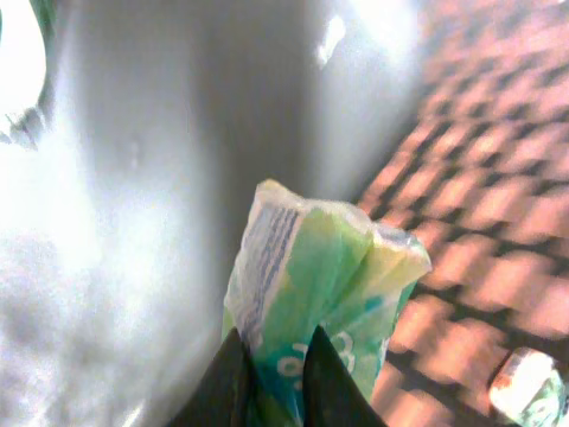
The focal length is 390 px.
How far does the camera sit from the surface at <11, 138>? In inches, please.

7.1 inches

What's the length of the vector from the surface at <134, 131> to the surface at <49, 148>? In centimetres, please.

4.3 centimetres

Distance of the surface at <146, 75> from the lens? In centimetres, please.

20.7 centimetres

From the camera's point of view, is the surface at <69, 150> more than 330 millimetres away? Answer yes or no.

No

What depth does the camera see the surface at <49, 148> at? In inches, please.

7.4 inches

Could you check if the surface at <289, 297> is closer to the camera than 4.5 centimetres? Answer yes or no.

No

